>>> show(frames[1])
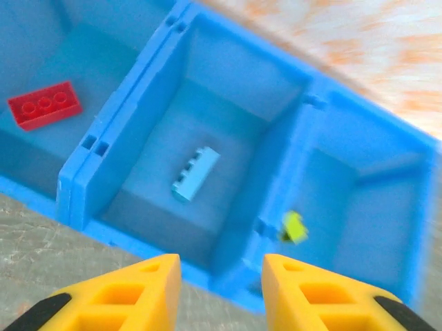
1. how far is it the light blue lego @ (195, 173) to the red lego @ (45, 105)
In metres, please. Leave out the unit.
0.181
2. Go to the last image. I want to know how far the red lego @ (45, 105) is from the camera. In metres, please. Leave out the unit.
0.295
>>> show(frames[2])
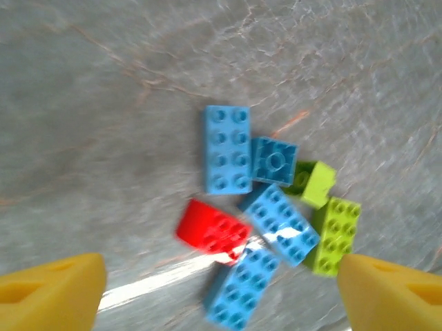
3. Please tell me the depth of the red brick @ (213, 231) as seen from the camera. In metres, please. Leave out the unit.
0.194
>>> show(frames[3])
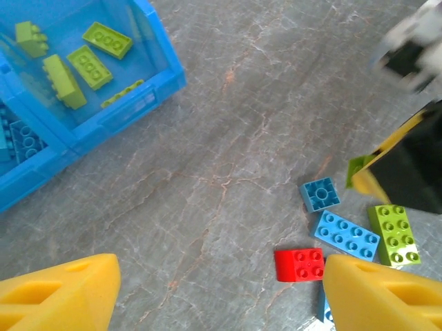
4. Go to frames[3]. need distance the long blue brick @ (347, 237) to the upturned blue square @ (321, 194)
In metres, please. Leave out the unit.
0.052
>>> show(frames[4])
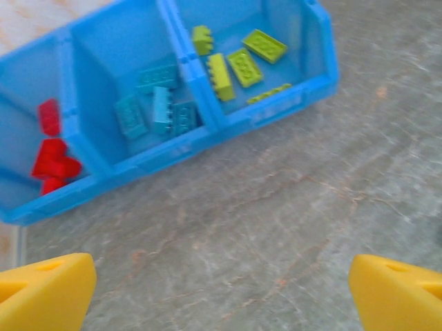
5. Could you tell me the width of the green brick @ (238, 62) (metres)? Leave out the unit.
0.033
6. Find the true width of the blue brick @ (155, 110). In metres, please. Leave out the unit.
0.024
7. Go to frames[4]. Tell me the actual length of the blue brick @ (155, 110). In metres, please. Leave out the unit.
0.071
